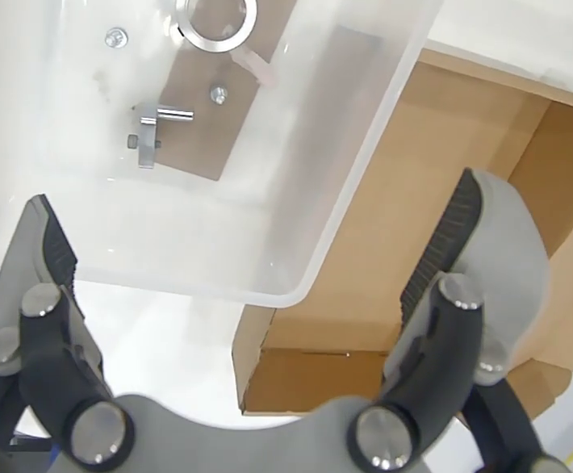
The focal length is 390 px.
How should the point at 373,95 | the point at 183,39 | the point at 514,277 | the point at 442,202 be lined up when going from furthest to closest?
the point at 442,202, the point at 183,39, the point at 373,95, the point at 514,277

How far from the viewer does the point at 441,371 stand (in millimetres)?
78

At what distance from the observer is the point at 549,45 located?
0.299 m

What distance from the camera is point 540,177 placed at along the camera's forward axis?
1.130 feet

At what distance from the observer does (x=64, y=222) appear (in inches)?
11.11

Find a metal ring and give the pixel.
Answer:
(215, 9)

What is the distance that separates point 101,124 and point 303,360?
11.94 inches

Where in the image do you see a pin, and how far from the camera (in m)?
[151, 131], 0.237 m

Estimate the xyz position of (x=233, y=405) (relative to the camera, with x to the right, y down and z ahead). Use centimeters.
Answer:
(-5.6, 19.3, 47.1)

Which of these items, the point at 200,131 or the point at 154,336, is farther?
the point at 154,336

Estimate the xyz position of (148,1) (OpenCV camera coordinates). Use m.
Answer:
(-0.080, -0.144, 0.209)

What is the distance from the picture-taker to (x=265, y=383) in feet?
1.258

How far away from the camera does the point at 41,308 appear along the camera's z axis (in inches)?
3.13

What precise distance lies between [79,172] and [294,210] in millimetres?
160

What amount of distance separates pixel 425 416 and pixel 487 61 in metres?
0.306

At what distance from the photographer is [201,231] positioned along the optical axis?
1.044 ft

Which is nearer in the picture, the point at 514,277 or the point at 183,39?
the point at 514,277

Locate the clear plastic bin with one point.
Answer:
(161, 283)

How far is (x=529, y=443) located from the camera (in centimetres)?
8.4

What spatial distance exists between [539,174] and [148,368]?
40.2 cm
